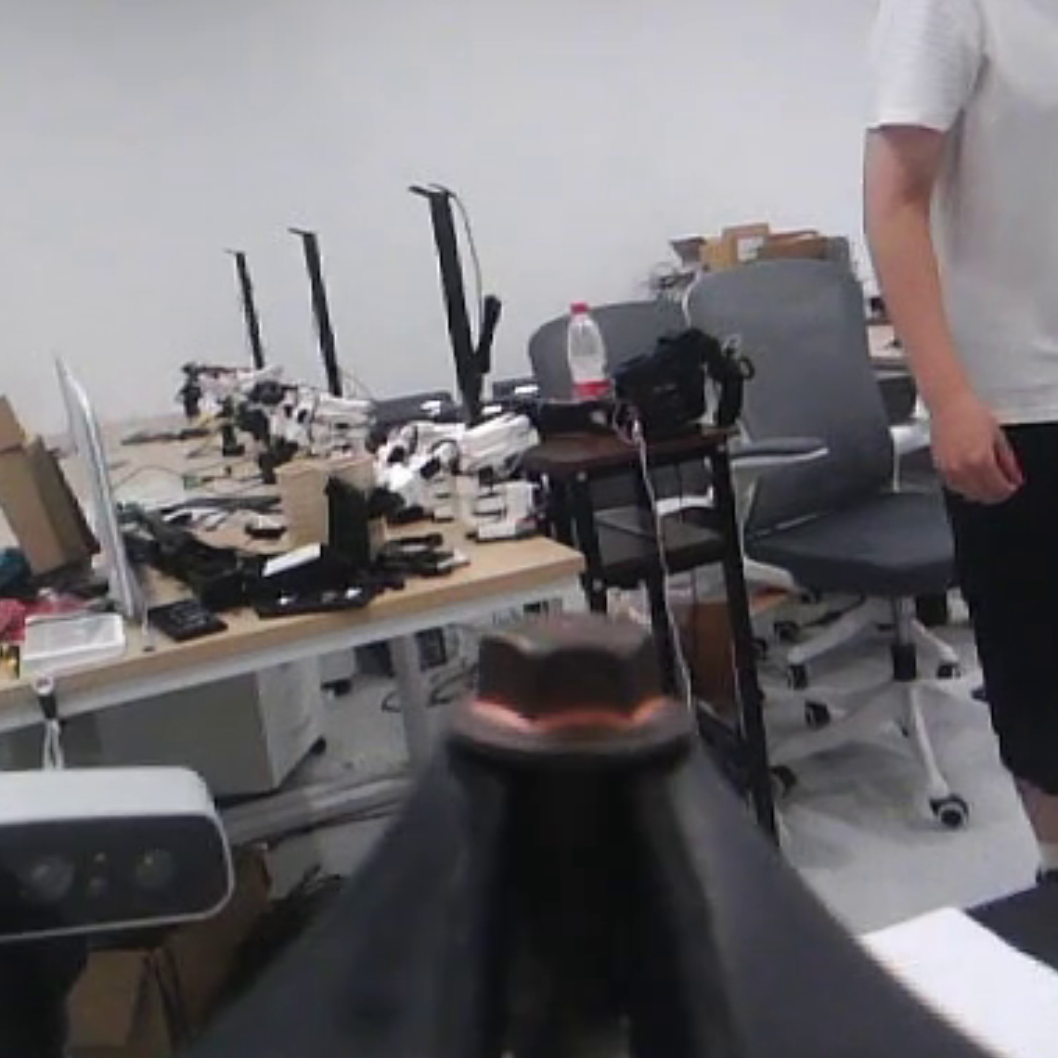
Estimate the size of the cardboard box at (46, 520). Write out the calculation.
Physical size: about 19.5 cm
Endpoints: (12, 451), (68, 563)
Size in the image = sqrt((68 - 12)^2 + (563 - 451)^2) = 125 px
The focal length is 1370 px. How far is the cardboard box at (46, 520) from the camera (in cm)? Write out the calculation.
Distance from the camera = focal length * physical size / size in the image = 1370 * 19.5 / 125 = 213.7 cm
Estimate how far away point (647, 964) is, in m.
0.097
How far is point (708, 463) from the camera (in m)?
2.233
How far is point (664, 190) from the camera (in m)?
4.832
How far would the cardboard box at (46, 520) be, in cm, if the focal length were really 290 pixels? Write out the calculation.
Distance from the camera = focal length * physical size / size in the image = 290 * 19.5 / 125 = 45.2 cm
